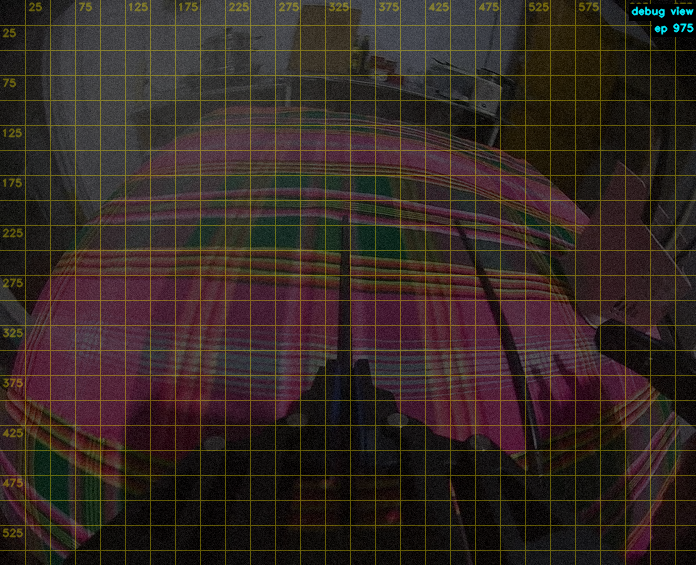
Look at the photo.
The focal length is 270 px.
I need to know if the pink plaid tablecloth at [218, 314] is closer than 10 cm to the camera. No.
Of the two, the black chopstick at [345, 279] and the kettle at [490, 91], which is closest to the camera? The black chopstick.
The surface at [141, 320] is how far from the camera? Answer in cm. About 12.6 cm.
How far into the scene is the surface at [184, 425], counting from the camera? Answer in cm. About 9.8 cm.
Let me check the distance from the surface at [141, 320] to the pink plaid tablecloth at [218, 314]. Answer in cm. About 5.1 cm.
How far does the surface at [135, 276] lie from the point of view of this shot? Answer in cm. About 14.3 cm.
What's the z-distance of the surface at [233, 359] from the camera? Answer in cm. About 12.3 cm.
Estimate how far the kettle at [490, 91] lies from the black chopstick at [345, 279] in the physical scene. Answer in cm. About 133.2 cm.
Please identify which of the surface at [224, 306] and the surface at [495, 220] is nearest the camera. The surface at [224, 306].
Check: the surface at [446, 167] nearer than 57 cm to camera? Yes.
